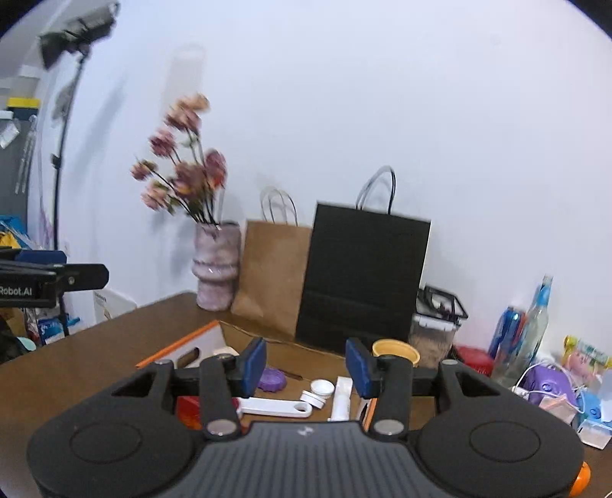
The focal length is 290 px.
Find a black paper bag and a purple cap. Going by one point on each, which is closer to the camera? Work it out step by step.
Black paper bag: at (366, 258), depth ≈ 59.3 cm
Purple cap: at (272, 381), depth ≈ 46.9 cm
Comparison: 46.9 < 59.3
Closer to the camera: purple cap
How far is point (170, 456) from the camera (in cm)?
4.2
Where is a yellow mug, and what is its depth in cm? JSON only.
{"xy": [383, 346], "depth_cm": 53.6}
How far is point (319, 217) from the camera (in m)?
0.62
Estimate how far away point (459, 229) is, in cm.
60.8
